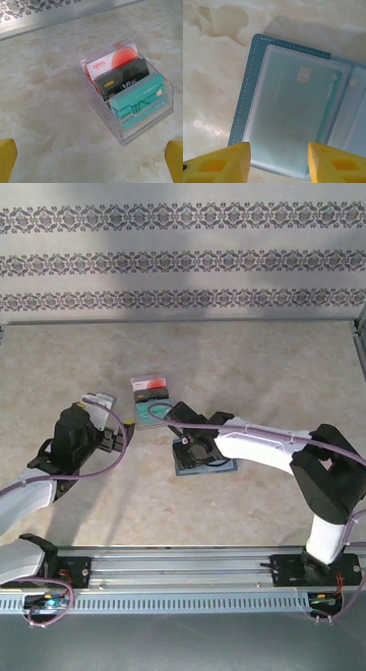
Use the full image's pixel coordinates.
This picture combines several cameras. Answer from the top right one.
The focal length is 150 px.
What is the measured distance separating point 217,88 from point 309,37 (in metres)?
0.083

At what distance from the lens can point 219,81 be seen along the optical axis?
0.400 ft

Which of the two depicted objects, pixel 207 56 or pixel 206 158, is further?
pixel 207 56

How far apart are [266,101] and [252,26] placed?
5.8 cm

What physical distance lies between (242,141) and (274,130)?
0.088 ft

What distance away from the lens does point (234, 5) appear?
0.374 feet

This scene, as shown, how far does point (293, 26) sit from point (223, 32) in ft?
0.177

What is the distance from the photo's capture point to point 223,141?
128 millimetres

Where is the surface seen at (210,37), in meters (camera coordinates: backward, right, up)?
(-0.118, -0.050, 0.042)

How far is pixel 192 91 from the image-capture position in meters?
0.125

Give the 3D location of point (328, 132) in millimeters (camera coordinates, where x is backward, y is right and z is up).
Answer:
(-112, 41, -31)

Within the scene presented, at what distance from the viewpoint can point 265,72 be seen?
11.0 centimetres

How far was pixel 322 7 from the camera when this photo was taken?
0.109 meters

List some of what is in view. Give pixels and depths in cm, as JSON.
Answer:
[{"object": "teal credit card", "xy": [298, 110], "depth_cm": 11.2}, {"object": "slate-blue card holder", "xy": [245, 99], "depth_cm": 11.6}]

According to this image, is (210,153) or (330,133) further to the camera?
(330,133)

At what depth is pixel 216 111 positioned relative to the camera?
0.125 metres

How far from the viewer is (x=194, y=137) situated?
129 mm
